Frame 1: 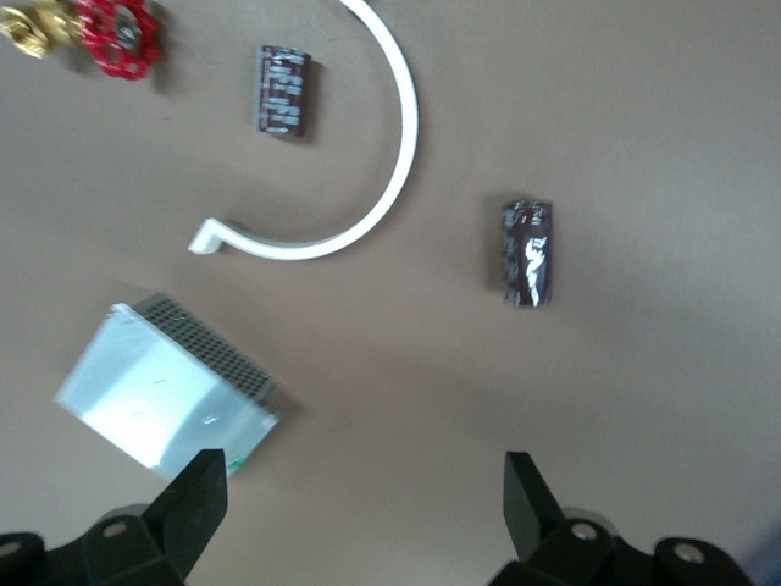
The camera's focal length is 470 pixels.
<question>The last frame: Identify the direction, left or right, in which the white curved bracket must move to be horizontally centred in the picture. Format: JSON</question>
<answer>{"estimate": "right"}</answer>
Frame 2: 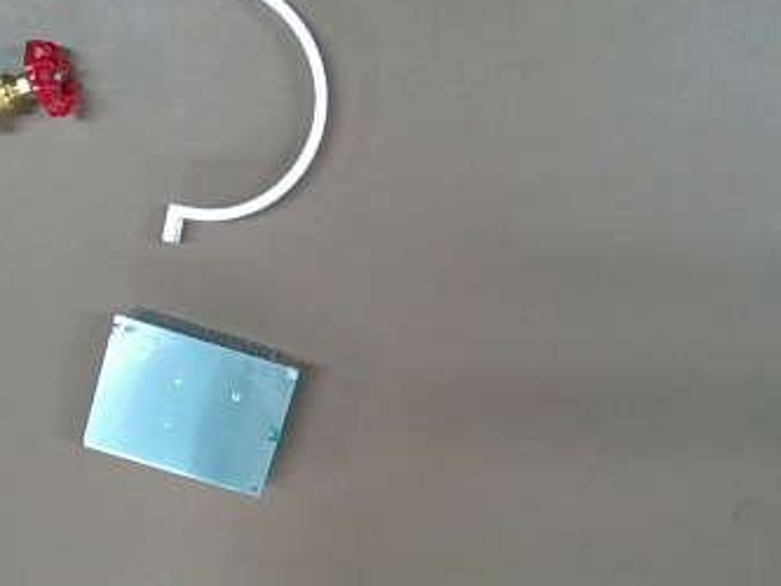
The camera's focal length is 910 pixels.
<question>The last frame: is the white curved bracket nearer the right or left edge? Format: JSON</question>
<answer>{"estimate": "left"}</answer>
